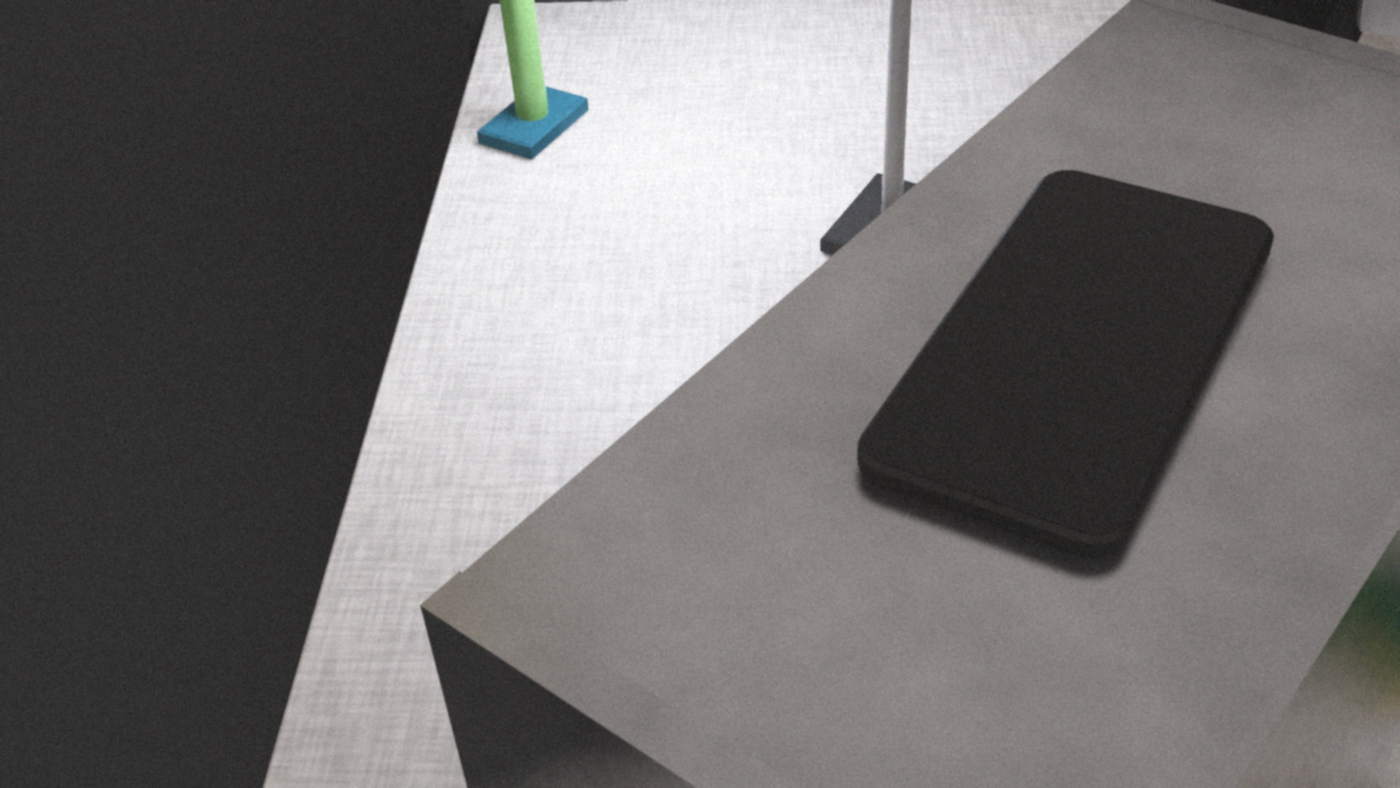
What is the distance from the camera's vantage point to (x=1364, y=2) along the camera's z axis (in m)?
1.147

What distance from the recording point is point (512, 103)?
1273 mm

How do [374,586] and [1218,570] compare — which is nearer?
[1218,570]

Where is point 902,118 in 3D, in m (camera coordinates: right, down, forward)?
(0.138, -0.188, 1.071)

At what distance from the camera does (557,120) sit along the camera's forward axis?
1251mm

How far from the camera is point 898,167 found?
1.097m

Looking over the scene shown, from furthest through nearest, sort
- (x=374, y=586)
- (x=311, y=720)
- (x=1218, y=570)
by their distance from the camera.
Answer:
(x=374, y=586) > (x=311, y=720) > (x=1218, y=570)

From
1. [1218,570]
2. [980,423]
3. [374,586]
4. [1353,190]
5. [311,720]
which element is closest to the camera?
[1218,570]

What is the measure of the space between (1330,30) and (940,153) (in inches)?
11.76

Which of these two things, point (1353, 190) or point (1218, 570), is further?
point (1353, 190)

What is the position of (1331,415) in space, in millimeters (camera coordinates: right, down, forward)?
(174, 6, 431)

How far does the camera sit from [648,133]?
4.125ft

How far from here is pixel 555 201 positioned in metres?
1.193

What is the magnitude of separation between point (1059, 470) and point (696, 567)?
0.098 metres

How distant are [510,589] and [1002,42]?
41.19 inches

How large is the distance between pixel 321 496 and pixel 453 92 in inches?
36.41

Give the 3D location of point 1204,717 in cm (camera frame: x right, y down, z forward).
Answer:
(11.6, 7.4, 35.9)

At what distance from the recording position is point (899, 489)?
0.415 metres

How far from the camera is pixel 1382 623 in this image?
464mm

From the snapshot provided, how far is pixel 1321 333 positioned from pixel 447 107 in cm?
221.2

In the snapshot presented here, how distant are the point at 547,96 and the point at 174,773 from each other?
0.820m

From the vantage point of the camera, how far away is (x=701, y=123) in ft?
4.148

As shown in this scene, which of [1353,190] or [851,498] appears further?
[1353,190]
